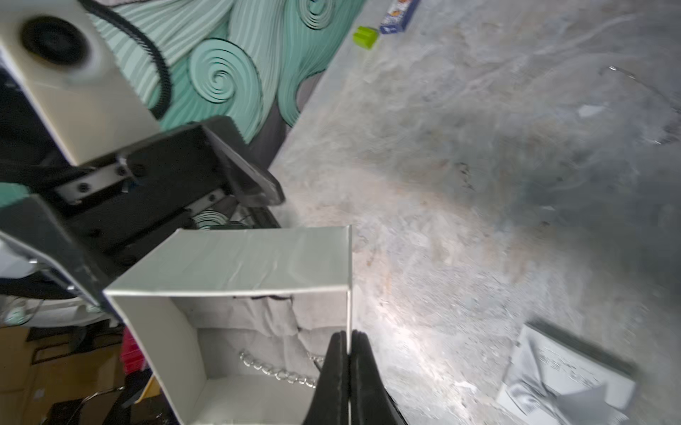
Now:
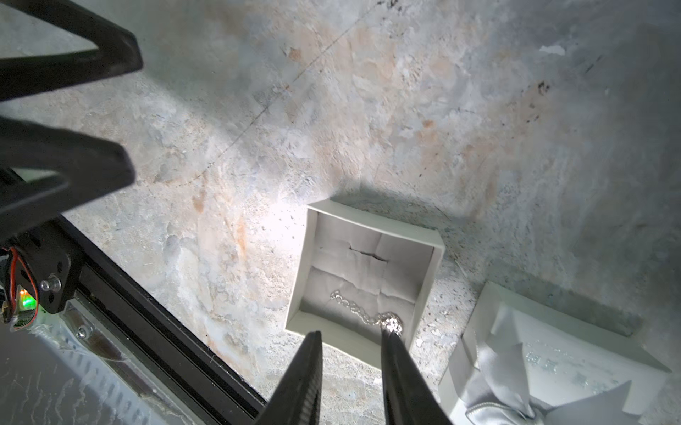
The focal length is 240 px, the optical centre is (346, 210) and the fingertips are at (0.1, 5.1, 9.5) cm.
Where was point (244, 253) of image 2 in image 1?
[387, 291]
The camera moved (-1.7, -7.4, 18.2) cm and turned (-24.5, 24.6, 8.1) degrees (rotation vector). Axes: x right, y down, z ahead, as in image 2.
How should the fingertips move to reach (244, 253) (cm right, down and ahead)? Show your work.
Match in image 1: (387, 291)
Lens distortion: small, but non-square pixels can throw off triangulation
Depth by eye: about 17.7 cm
Right of the camera: about -7.6 cm
Down from the camera: about 3.0 cm
Offset = (right, down, depth) - fingertips = (-7.6, 3.0, 17.7) - (0.1, 5.1, 9.5) = (-7.7, -2.1, 8.2) cm
Between the fingers? no
